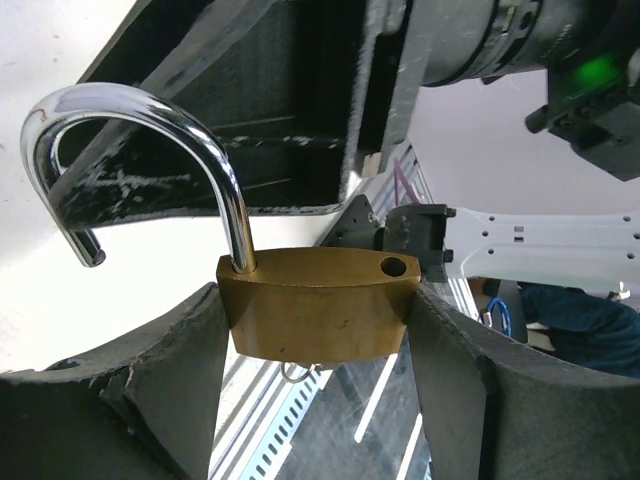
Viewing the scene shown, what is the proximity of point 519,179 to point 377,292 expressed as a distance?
628mm

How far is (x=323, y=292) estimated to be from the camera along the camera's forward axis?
0.12 metres

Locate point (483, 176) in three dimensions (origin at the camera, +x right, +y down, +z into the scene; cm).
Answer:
(28.4, -11.8, 68.1)

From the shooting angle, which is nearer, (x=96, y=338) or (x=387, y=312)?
(x=387, y=312)

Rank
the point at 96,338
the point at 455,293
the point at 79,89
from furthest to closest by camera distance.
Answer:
the point at 455,293 → the point at 96,338 → the point at 79,89

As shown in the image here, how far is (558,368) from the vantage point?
7.1 cm

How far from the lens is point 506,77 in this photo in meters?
0.56

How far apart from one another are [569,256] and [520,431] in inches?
13.46

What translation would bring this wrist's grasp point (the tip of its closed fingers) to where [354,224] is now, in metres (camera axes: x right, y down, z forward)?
(0.045, -0.044, 0.375)

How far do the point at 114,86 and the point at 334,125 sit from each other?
2.17 inches

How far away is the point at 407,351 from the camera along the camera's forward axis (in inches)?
24.54

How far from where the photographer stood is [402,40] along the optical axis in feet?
0.33

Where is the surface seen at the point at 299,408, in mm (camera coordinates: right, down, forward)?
(-23, 178, 422)

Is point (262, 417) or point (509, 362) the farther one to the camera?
point (262, 417)

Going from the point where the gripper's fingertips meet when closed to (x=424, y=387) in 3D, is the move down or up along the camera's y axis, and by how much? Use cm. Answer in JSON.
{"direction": "down", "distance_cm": 2.6}

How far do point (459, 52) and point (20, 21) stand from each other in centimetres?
27.7

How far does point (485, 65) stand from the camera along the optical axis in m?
0.14

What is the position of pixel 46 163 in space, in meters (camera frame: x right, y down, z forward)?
(-0.073, -0.021, 0.103)

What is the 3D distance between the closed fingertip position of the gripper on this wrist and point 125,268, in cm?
19.9

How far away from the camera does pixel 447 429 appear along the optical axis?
0.322 ft

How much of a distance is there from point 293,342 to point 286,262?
2.8 centimetres

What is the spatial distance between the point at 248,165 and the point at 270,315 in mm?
49

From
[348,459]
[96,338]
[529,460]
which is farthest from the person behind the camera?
[348,459]

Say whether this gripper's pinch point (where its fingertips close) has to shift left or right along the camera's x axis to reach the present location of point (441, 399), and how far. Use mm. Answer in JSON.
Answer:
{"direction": "right", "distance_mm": 32}

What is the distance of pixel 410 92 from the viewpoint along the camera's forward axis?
0.11 meters

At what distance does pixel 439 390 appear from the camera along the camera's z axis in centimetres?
10.4

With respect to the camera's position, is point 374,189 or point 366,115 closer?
point 366,115
